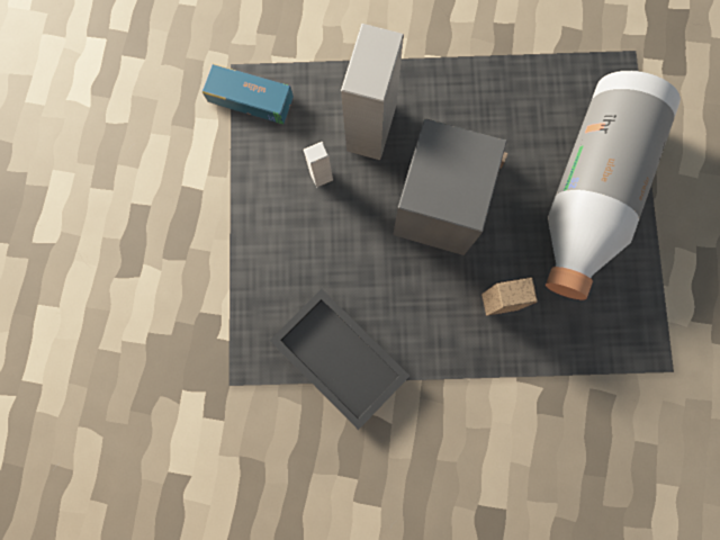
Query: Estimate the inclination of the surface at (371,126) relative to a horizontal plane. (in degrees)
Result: 90
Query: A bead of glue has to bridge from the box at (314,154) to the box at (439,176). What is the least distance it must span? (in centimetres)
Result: 5.9
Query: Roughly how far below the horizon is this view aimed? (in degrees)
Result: 80
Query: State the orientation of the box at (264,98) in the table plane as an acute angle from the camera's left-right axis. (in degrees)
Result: 17
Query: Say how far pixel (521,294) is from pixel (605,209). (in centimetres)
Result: 8.4
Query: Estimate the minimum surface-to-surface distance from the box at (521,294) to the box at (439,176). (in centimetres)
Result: 3.4
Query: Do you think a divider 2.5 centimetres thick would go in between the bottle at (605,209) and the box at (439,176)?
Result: yep
